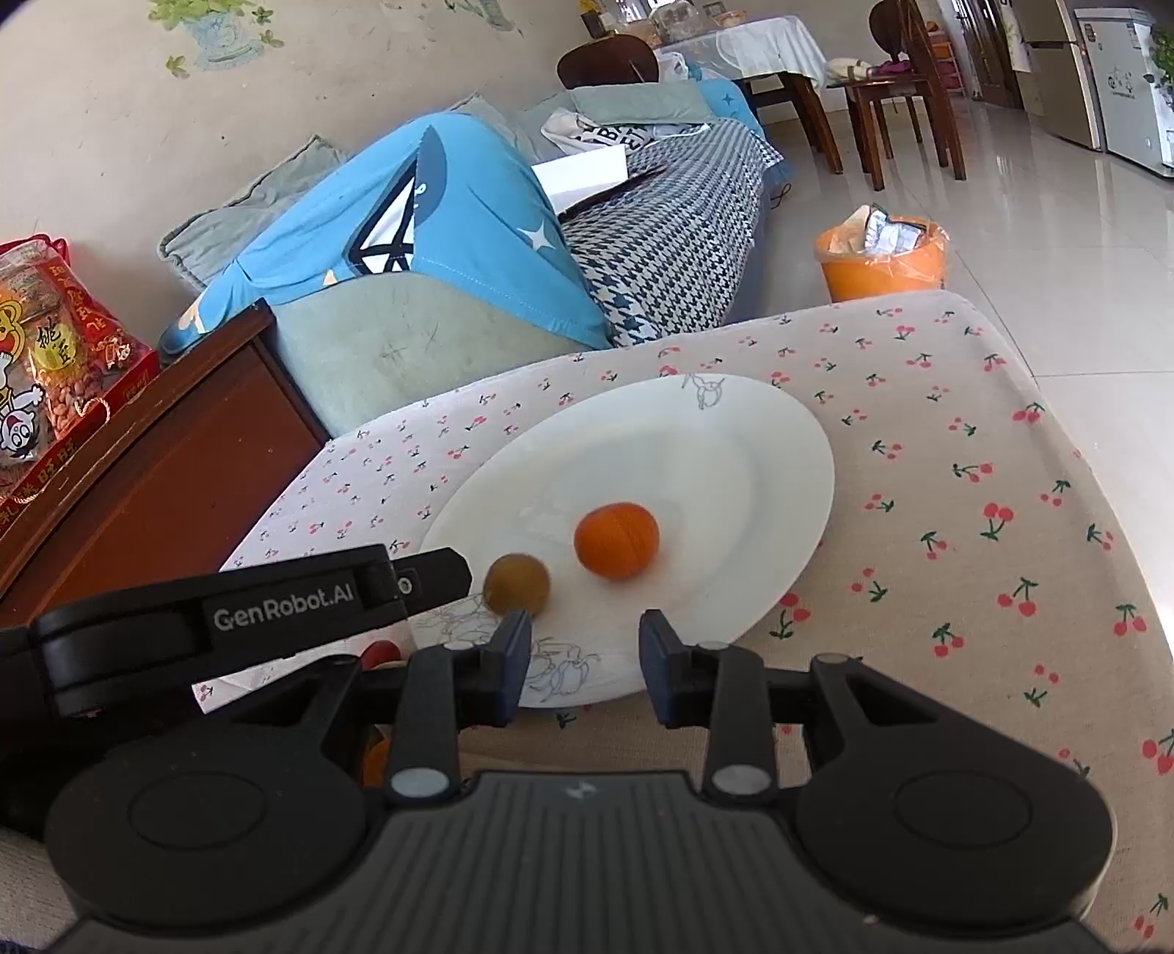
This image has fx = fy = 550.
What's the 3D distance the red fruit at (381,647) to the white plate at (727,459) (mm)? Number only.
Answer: 179
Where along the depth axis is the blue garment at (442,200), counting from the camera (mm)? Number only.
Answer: 341
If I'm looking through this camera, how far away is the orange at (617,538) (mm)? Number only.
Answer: 207
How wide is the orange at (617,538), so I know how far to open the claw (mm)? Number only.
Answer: 33
